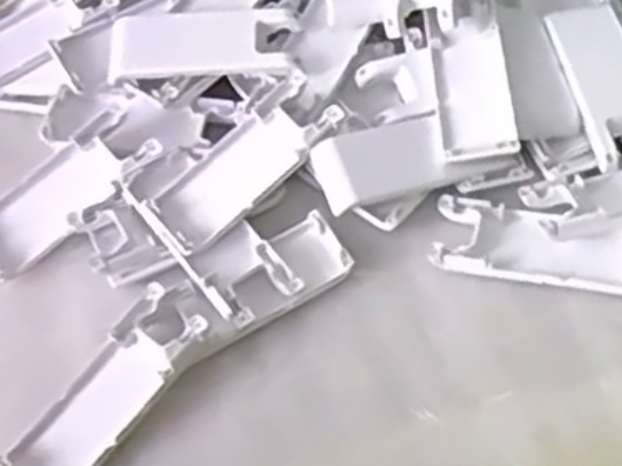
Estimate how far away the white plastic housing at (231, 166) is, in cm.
49.9
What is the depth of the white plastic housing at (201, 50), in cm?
53.2
